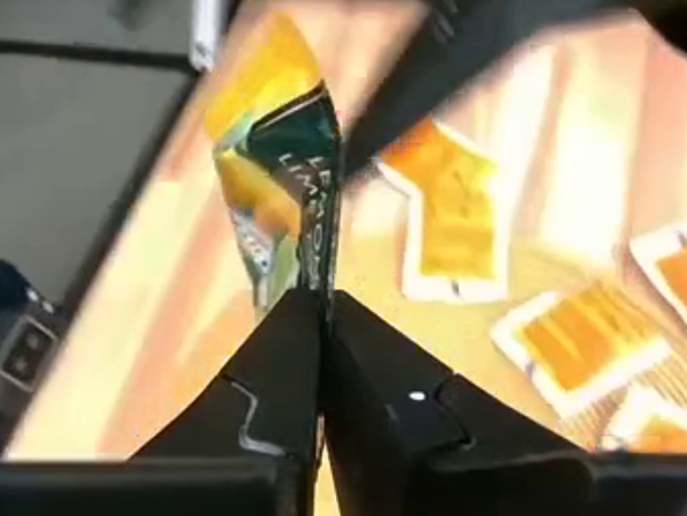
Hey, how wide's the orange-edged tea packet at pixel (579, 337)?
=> About 82 mm.
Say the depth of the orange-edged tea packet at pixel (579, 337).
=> About 409 mm.
